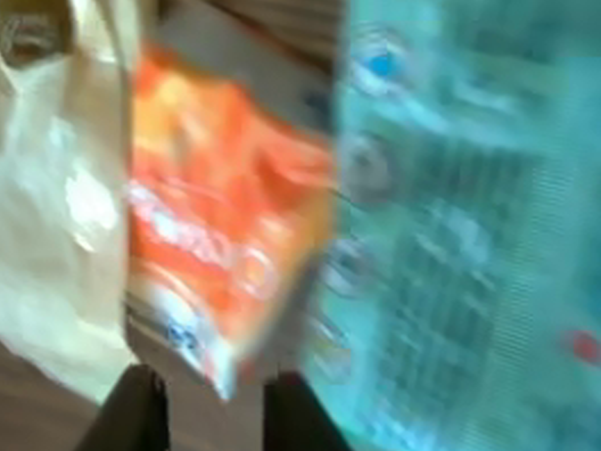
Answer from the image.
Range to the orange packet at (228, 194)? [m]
0.146 m
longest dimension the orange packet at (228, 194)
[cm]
8.4 cm
